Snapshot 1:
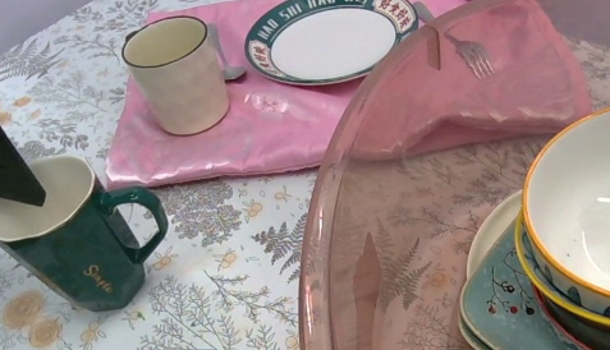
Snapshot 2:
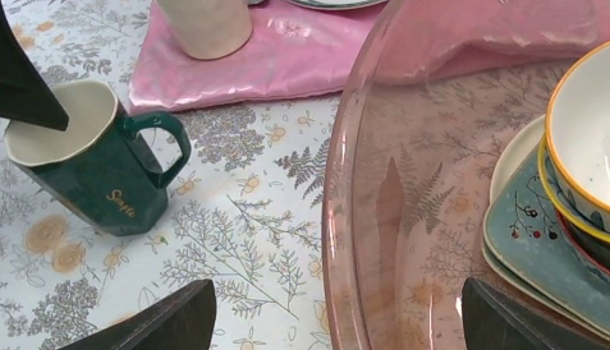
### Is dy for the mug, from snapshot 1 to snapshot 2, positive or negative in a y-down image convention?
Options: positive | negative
negative

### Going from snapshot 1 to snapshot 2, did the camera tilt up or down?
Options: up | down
down

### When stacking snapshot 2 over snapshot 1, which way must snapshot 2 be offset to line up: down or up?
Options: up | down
down

